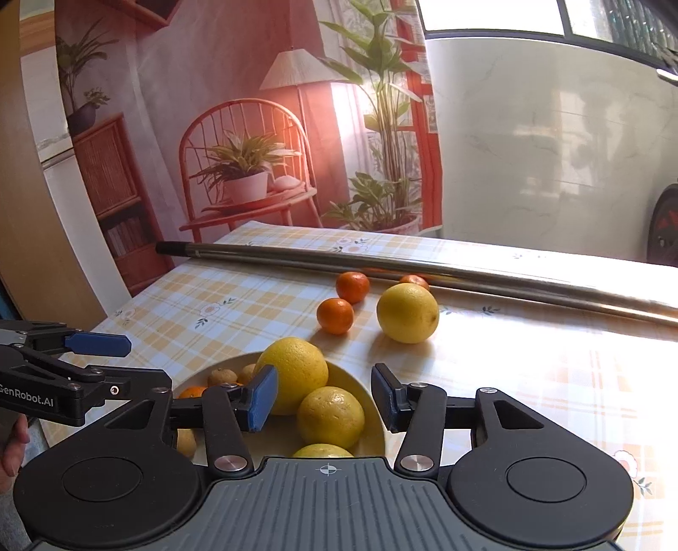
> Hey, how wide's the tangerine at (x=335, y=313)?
1.4 inches
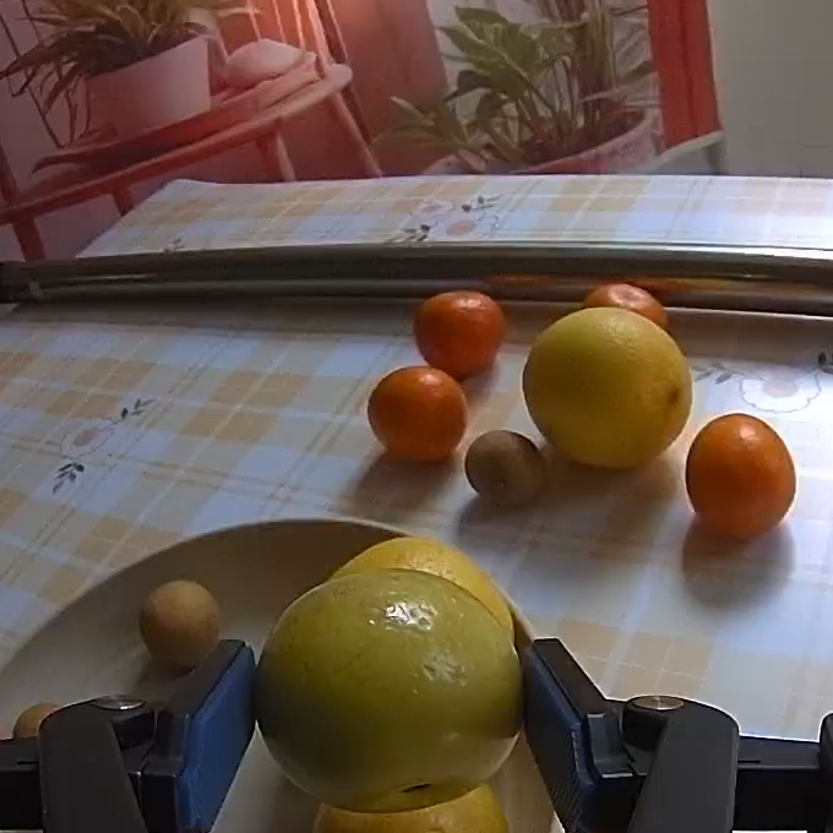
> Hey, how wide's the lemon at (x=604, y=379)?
2.3 inches
